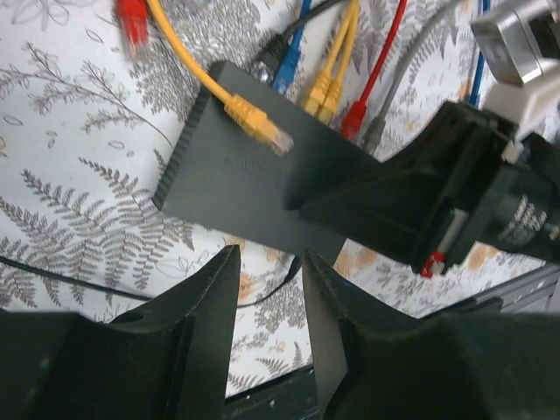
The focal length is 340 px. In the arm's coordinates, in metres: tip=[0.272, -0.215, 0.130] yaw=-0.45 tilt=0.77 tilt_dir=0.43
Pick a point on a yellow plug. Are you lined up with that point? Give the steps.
Yellow plug: at (251, 118)
Where the gripper would land if lowered straight down: (201, 205)
Error right in the image ~ 0.023 m
Error up in the image ~ 0.054 m
Image right, in the arm's axes = (cos(yaw), sin(yaw)) = (cos(-0.45), sin(-0.45)) = (0.900, -0.435)
Image up, in the arm's axes = (-sin(yaw), cos(yaw)) = (0.435, 0.900)
Move = error right * image right + error up * image up = 0.023 * (0.900, -0.435) + 0.054 * (0.435, 0.900) = (0.044, 0.039) m
New position = tip + move = (0.272, -0.215) + (0.044, 0.039) = (0.316, -0.176) m
Distance to move = sqrt(0.044**2 + 0.039**2) = 0.059 m
Lined up (within 0.02 m)? 0.059 >= 0.02, so no
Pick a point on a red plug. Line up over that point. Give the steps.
Red plug: at (353, 120)
Where the gripper would land if lowered straight down: (201, 205)
Error right in the image ~ 0.129 m
Error up in the image ~ 0.050 m
Image right, in the arm's axes = (cos(yaw), sin(yaw)) = (cos(-0.45), sin(-0.45)) = (0.900, -0.435)
Image up, in the arm's axes = (-sin(yaw), cos(yaw)) = (0.435, 0.900)
Move = error right * image right + error up * image up = 0.129 * (0.900, -0.435) + 0.050 * (0.435, 0.900) = (0.138, -0.011) m
New position = tip + move = (0.272, -0.215) + (0.138, -0.011) = (0.410, -0.226) m
Distance to move = sqrt(0.138**2 + (-0.011)**2) = 0.138 m
Lined up before the move (within 0.02 m)? 0.138 >= 0.02, so no
